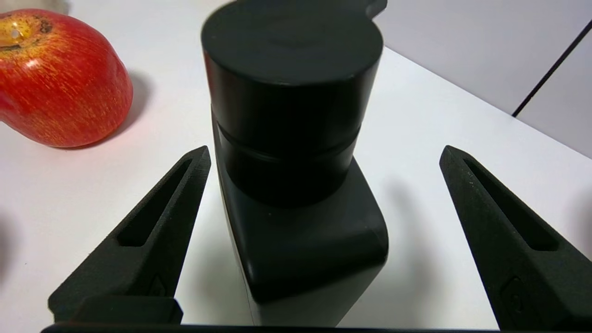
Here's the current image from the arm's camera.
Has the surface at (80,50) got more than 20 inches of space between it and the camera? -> no
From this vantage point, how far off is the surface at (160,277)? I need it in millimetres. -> about 76 millimetres
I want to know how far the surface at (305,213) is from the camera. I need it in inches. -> about 2.8 inches
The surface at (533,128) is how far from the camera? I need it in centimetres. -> about 25.8 centimetres
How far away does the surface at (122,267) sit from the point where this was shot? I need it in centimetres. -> about 6.6 centimetres
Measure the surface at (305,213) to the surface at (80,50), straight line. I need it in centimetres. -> about 18.0 centimetres
